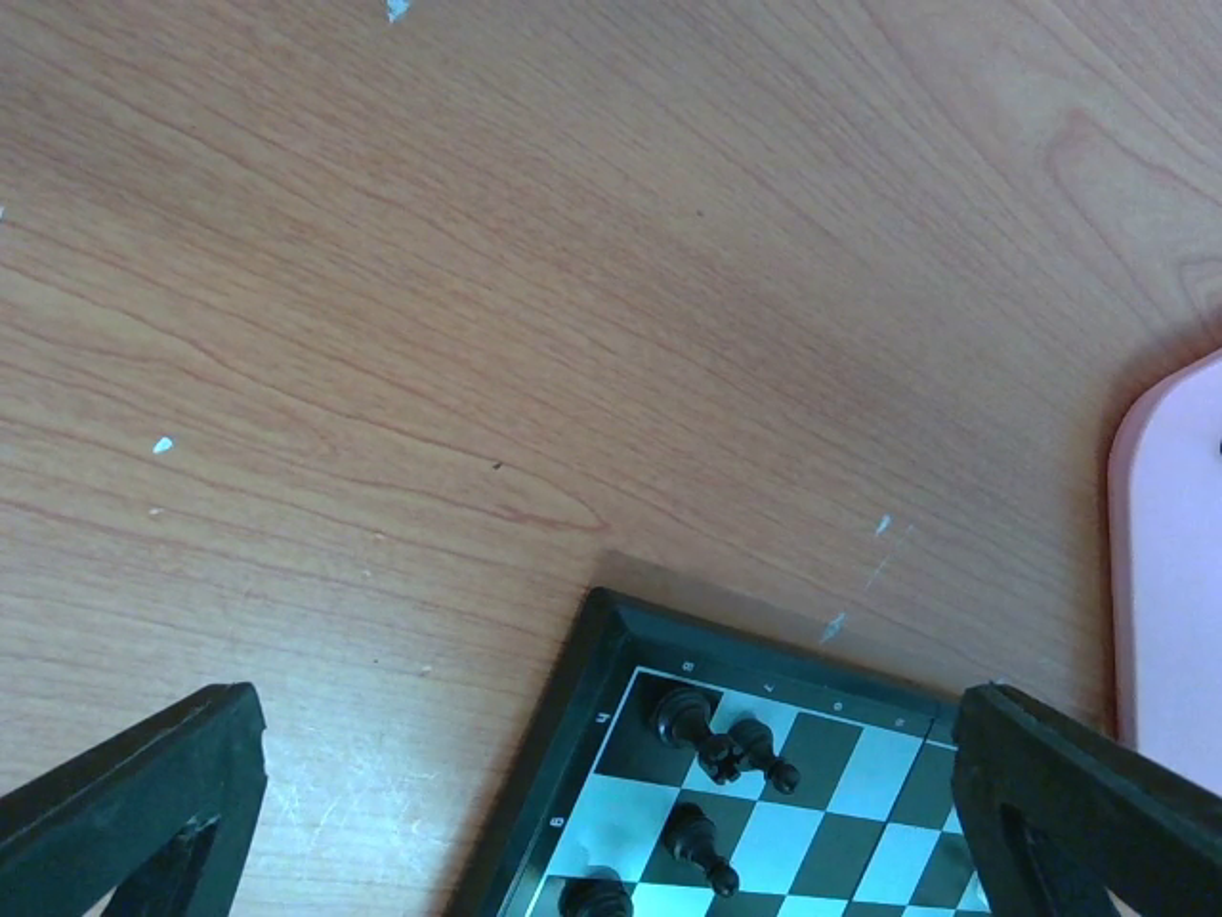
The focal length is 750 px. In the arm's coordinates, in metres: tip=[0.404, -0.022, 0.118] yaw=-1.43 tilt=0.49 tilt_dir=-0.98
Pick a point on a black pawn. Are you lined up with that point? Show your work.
Black pawn: pixel (787, 782)
Where the gripper would land: (429, 516)
Offset right in the picture ≈ 0.086 m
Offset up in the picture ≈ -0.078 m
Picture right, in the arm's axes = (cos(yaw), sin(yaw)) = (cos(-1.43), sin(-1.43)) = (0.140, -0.990)
Picture up, in the arm's axes = (-sin(yaw), cos(yaw)) = (0.990, 0.140)
Move = offset right * picture right + offset up * picture up = 0.086 * (0.140, -0.990) + (-0.078) * (0.990, 0.140) = (-0.065, -0.096) m
New position = tip + move = (0.404, -0.022) + (-0.065, -0.096) = (0.339, -0.118) m
Distance to move = sqrt((-0.065)^2 + (-0.096)^2) = 0.116 m
Lined up (within 0.02 m)? 0.116 >= 0.02, so no
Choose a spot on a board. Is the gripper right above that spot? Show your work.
Board: pixel (867, 841)
Where the gripper would land: (429, 516)
Offset right in the picture ≈ 0.143 m
Offset up in the picture ≈ -0.134 m
Picture right, in the arm's axes = (cos(yaw), sin(yaw)) = (cos(-1.43), sin(-1.43)) = (0.140, -0.990)
Picture up, in the arm's axes = (-sin(yaw), cos(yaw)) = (0.990, 0.140)
Move = offset right * picture right + offset up * picture up = 0.143 * (0.140, -0.990) + (-0.134) * (0.990, 0.140) = (-0.113, -0.160) m
New position = tip + move = (0.404, -0.022) + (-0.113, -0.160) = (0.291, -0.182) m
Distance to move = sqrt((-0.113)^2 + (-0.160)^2) = 0.196 m
Lined up (within 0.02 m)? 0.196 >= 0.02, so no
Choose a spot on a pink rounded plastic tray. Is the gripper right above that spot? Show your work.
Pink rounded plastic tray: pixel (1165, 472)
Where the gripper would land: (429, 516)
Offset right in the picture ≈ 0.304 m
Offset up in the picture ≈ -0.020 m, ignoring height (the point only appears above the landing spot because of the viewpoint)
Picture right, in the arm's axes = (cos(yaw), sin(yaw)) = (cos(-1.43), sin(-1.43)) = (0.140, -0.990)
Picture up, in the arm's axes = (-sin(yaw), cos(yaw)) = (0.990, 0.140)
Move = offset right * picture right + offset up * picture up = 0.304 * (0.140, -0.990) + (-0.020) * (0.990, 0.140) = (0.023, -0.304) m
New position = tip + move = (0.404, -0.022) + (0.023, -0.304) = (0.427, -0.326) m
Distance to move = sqrt(0.023^2 + (-0.304)^2) = 0.305 m
Lined up (within 0.02 m)? 0.305 >= 0.02, so no
